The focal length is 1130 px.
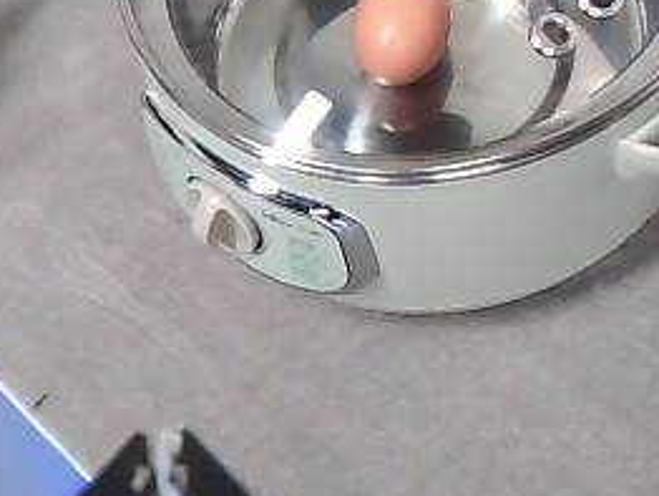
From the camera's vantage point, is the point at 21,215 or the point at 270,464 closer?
the point at 270,464

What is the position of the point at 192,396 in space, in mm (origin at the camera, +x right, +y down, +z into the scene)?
(-63, 69, 520)

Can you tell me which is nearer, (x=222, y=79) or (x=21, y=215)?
(x=222, y=79)

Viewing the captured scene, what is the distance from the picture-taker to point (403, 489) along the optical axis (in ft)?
1.62

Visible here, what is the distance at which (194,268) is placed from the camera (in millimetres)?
549

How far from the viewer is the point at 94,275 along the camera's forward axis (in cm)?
55.2

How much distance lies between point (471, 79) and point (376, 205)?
0.477 ft

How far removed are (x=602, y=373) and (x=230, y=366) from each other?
0.16 m

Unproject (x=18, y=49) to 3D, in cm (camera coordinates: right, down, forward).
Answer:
(-17.4, -11.2, 62.1)

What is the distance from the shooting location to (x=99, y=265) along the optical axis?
1.819ft

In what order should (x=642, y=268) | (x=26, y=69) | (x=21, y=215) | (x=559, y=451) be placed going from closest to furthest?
(x=559, y=451)
(x=642, y=268)
(x=21, y=215)
(x=26, y=69)

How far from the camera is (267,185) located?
428 mm

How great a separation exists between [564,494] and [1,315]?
0.894 feet

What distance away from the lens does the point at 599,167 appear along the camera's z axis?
0.43 metres

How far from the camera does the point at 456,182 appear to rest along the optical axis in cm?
40.6

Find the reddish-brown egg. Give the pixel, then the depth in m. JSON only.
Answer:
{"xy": [403, 18], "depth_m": 0.491}

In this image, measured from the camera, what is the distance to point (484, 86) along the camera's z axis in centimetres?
53.8

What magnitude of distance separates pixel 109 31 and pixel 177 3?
0.14 metres
